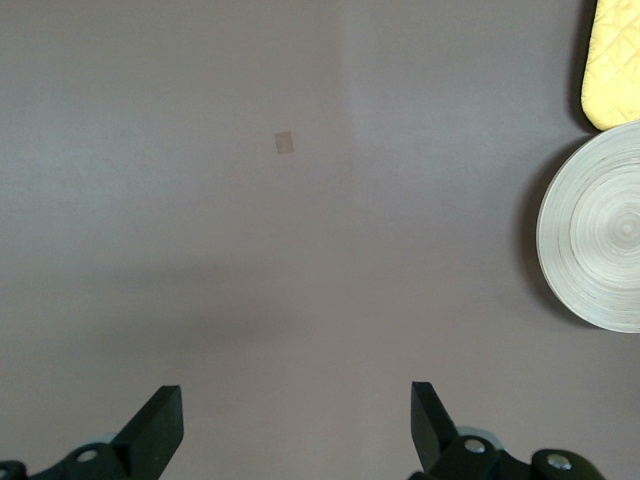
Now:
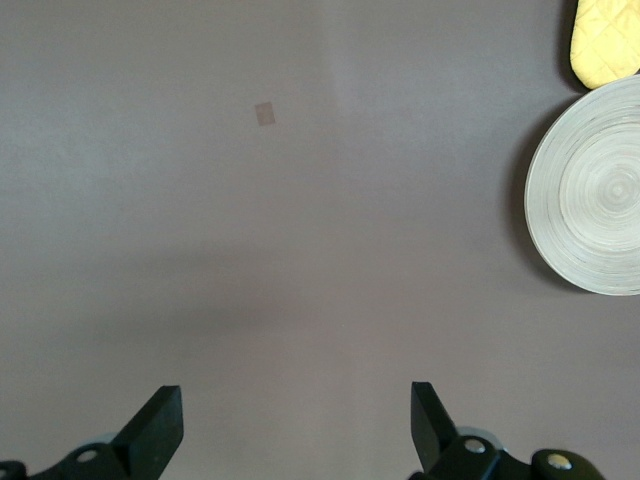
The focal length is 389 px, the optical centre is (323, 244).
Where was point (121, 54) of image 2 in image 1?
[147, 81]
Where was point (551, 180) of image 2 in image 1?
[562, 216]
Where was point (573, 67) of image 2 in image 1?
[584, 109]
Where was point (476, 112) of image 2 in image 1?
[489, 148]
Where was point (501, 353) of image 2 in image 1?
[510, 387]
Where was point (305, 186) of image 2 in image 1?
[320, 214]
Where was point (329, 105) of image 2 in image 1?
[347, 136]
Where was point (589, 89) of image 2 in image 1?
[600, 130]
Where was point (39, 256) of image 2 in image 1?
[52, 274]
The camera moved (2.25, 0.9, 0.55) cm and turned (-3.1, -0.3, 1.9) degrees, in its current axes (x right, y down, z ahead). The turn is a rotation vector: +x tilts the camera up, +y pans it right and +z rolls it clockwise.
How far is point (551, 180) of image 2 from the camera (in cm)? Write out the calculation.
Same point in image 1: (562, 216)
Lens distortion: small
Corrected for the turn = (562, 216) rotated by (3.1, 0.3, -1.9) degrees = (565, 187)
Parallax in x = 565 - 551 = 14 px
Pixels from centre = 565 - 323 = 242 px
Depth = (focal length * move right - pixels from centre * move ahead) / parallax = (389 * 2.25 - 242 * 0.55) / 14 = (875.25 - 133.1) / 14 = 742.15 / 14 = 53.0 cm
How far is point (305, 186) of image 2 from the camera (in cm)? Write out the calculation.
Same point in image 1: (320, 214)
Lens distortion: small
Corrected for the turn = (320, 214) rotated by (3.1, 0.3, -1.9) degrees = (321, 193)
Parallax in x = 321 - 305 = 16 px
Pixels from centre = 321 - 323 = -2 px
Depth = (focal length * move right - pixels from centre * move ahead) / parallax = (389 * 2.25 - (-2) * 0.55) / 16 = (875.25 - (-1.1)) / 16 = 876.35 / 16 = 54.8 cm
